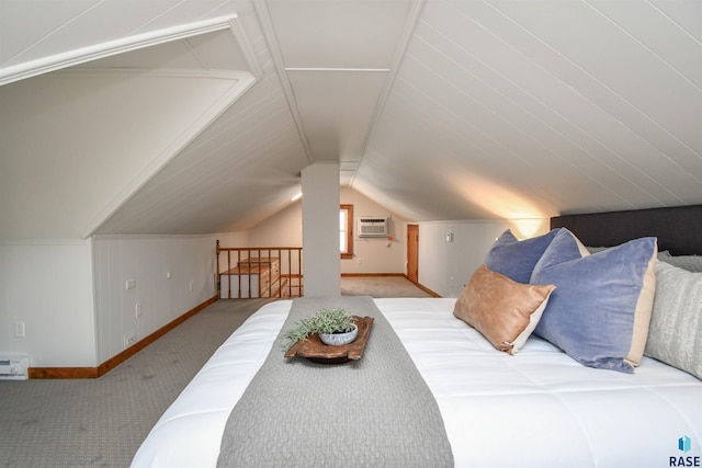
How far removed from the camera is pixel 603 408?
1.00 meters

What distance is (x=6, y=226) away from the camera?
2.43m

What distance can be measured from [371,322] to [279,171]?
119 inches

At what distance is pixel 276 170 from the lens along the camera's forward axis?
4.18 metres

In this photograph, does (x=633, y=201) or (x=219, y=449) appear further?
(x=633, y=201)

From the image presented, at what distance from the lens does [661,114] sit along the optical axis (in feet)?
4.43

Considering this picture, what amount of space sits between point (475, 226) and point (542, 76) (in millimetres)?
2998

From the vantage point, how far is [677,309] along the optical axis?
1.20 m

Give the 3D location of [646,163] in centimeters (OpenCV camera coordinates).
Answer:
(146, -35, 166)

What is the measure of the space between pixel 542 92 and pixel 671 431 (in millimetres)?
1381

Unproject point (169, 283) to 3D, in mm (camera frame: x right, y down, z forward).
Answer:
(-2087, 567, 3877)

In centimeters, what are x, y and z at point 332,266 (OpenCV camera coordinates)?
(-24, 43, 441)

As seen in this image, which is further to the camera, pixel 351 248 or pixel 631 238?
pixel 351 248

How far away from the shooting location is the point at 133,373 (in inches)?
106

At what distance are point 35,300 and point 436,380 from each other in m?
3.06

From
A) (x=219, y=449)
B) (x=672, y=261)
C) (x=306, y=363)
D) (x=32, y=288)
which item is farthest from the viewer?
(x=32, y=288)

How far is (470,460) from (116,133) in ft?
8.09

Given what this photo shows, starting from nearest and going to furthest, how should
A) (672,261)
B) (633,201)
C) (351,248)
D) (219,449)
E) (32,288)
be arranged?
(219,449)
(672,261)
(633,201)
(32,288)
(351,248)

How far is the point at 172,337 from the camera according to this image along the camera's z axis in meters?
3.59

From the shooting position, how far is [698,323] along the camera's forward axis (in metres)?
1.13

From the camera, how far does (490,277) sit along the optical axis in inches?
68.6

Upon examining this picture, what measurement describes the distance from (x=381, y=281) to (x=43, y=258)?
19.3 feet

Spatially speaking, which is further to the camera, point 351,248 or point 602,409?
point 351,248
